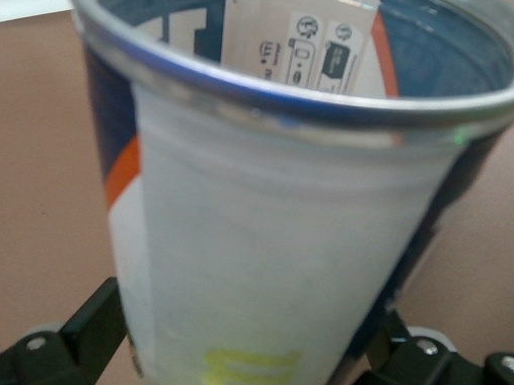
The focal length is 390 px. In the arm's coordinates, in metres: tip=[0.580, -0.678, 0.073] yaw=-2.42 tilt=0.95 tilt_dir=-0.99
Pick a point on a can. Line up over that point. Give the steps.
Can: pixel (301, 95)
Where the gripper would land: (228, 368)
Gap right in the image ≈ -0.006 m (measured parallel to the ground, though from here the point appears right of the landing spot)
Gap up in the image ≈ -0.029 m (measured parallel to the ground, though from here the point appears above the landing spot)
Image right, in the arm's axes = (cos(yaw), sin(yaw)) = (cos(-2.42), sin(-2.42)) = (-0.751, -0.661)
Image up, in the arm's axes = (-sin(yaw), cos(yaw)) = (0.661, -0.751)
Move = gap right · image right + gap up · image up = -0.006 · (-0.751, -0.661) + (-0.029) · (0.661, -0.751) = (-0.015, 0.026) m
New position = tip + move = (0.580, -0.678) + (-0.015, 0.026) = (0.565, -0.652) m
Distance to move = √((-0.015)² + 0.026²) = 0.030 m
Lined up already (within 0.02 m)? 0.030 ≥ 0.02, so no
